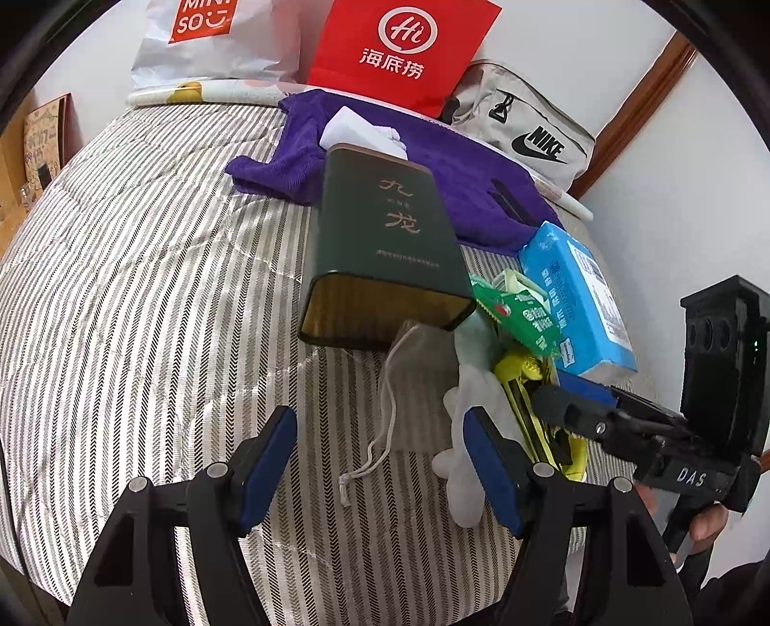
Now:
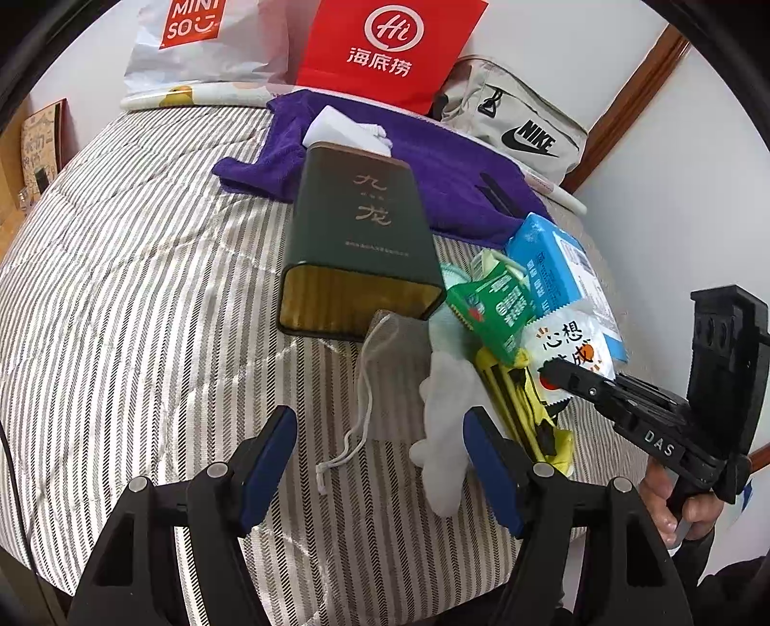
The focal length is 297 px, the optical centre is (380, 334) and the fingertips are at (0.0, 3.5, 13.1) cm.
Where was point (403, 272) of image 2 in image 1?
[432, 283]
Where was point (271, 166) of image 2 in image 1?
[287, 167]
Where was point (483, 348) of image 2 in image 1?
[504, 360]
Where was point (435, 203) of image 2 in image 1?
[451, 210]
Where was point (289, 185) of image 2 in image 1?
[307, 187]
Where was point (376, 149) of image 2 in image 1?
[395, 153]
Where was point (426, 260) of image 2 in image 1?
[456, 271]
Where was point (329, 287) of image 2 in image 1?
[354, 296]
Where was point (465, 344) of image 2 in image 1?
[488, 356]
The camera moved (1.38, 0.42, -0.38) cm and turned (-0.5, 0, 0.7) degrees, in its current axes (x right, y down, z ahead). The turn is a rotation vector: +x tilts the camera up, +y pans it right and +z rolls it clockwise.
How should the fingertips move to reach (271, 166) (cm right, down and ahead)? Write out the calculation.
Same point in image 1: (287, 167)
Lens distortion: too large to triangulate
Depth: about 18.5 cm
Right of the camera: about -8.2 cm
Down from the camera: about -12.6 cm
Offset = (right, down, depth) - fingertips = (-8.2, -12.6, 18.5) - (0.0, 3.5, 13.1) = (-8.2, -16.1, 5.4) cm
Would closing now pinch that exact spot? no
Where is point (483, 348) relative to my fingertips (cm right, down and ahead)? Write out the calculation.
Same point in image 1: (504, 360)
Lens distortion: too large to triangulate
Depth: about 15.8 cm
Right of the camera: about 5.7 cm
Down from the camera: about 0.8 cm
Offset = (right, down, depth) - fingertips = (5.7, 0.8, 15.8) - (0.0, 3.5, 13.1) = (5.7, -2.7, 2.7) cm
Would closing now pinch that exact spot? no
